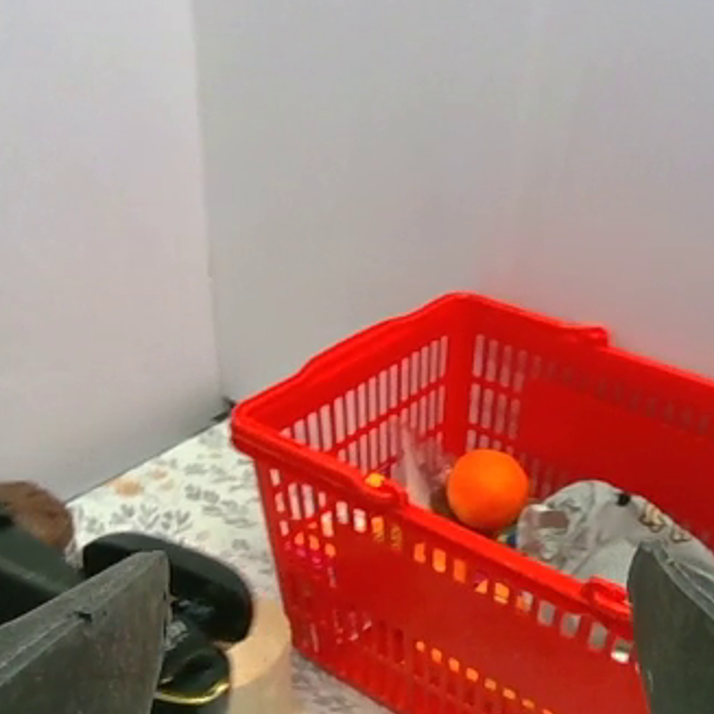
<question>If we only count the gripper's forward direction, how far is the red basket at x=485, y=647 from the fingertips?</question>
<answer>~0.192 m</answer>
<question>lateral delta fingertips to the red basket</question>
<answer>Right 0.053 m</answer>
